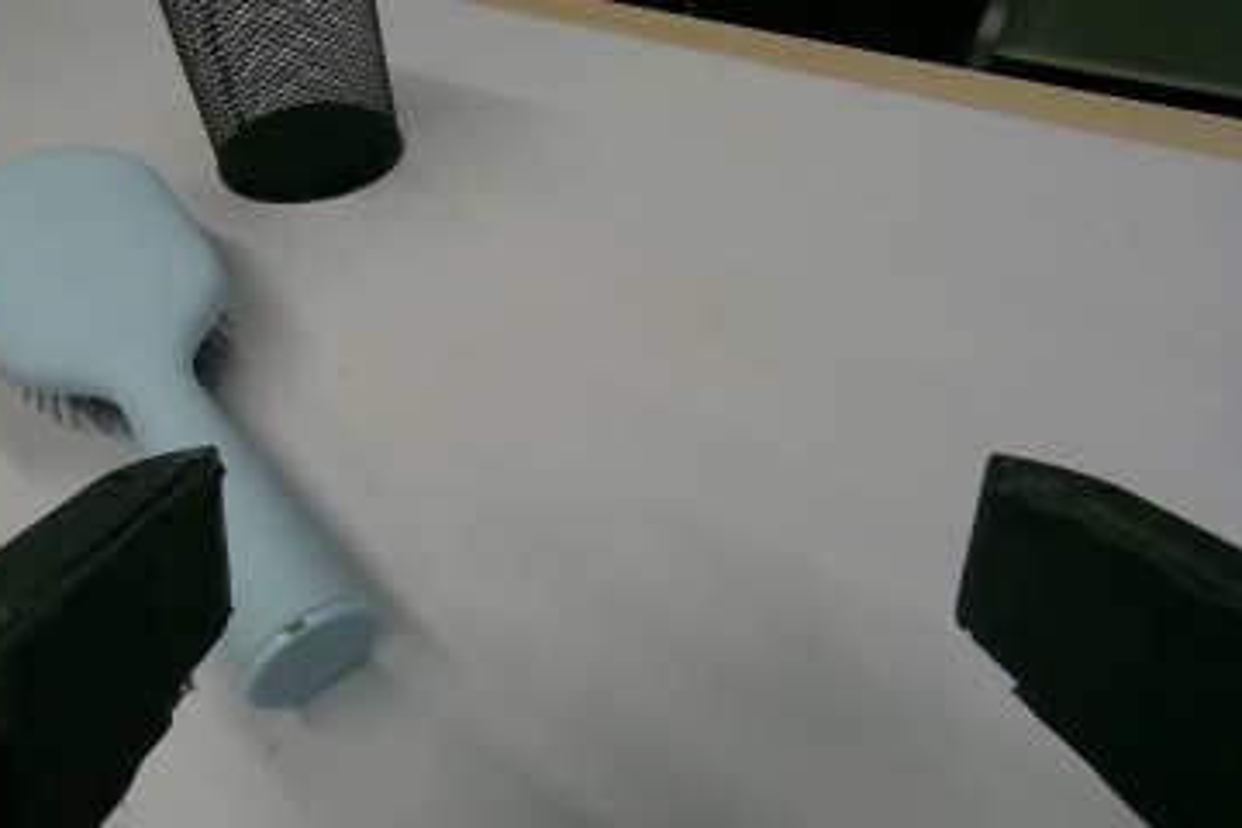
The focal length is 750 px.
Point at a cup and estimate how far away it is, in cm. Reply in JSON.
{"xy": [291, 91], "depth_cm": 29.1}
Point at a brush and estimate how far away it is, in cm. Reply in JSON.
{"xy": [122, 339], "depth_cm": 20.8}
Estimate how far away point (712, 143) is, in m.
0.33
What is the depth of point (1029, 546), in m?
0.07
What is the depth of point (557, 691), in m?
0.17
